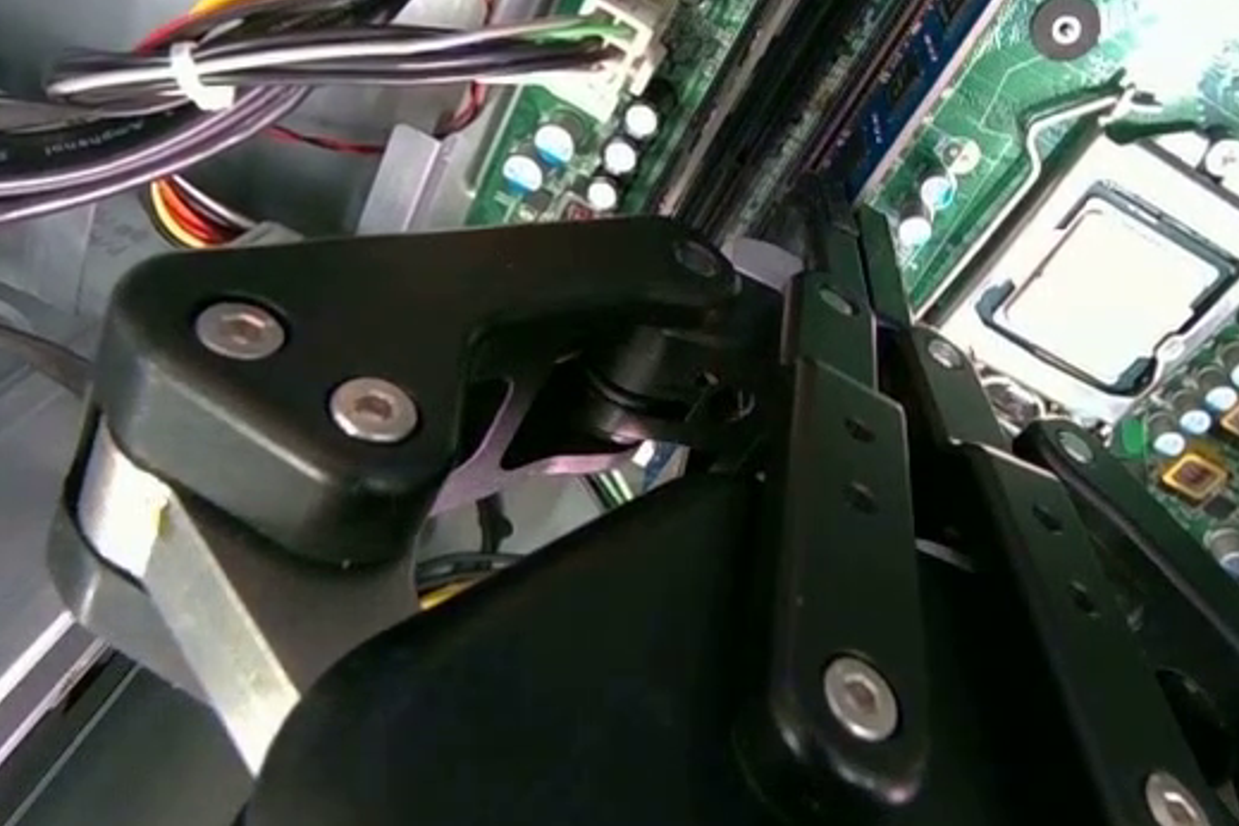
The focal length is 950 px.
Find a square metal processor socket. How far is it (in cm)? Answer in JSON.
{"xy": [1125, 259], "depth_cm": 18.1}
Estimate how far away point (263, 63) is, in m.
0.127
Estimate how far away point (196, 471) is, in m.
0.072
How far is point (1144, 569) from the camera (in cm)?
10.9
